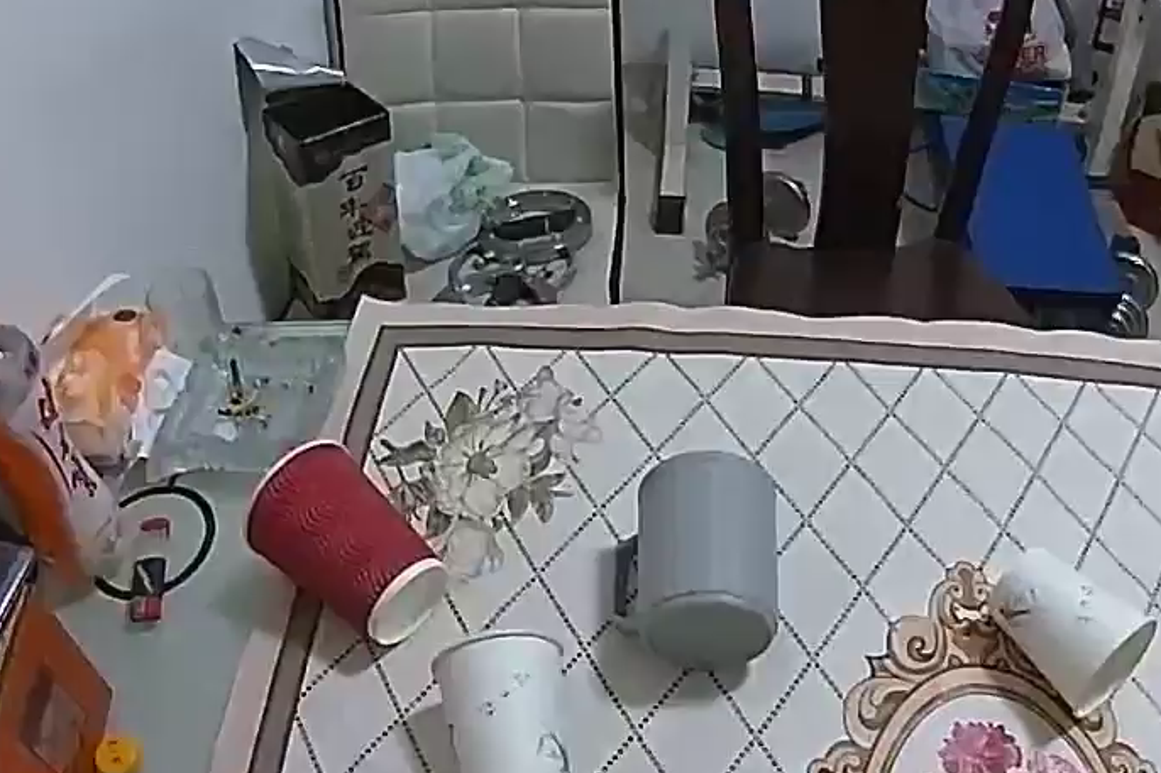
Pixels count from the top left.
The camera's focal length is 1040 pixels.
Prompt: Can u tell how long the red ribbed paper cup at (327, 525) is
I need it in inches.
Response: 5.2

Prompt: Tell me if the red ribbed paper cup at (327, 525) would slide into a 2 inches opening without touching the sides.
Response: Nope

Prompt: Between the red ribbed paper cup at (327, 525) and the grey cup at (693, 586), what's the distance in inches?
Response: 8.6

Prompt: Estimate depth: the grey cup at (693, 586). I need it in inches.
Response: 22.1

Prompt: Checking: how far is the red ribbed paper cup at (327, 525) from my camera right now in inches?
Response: 23.6

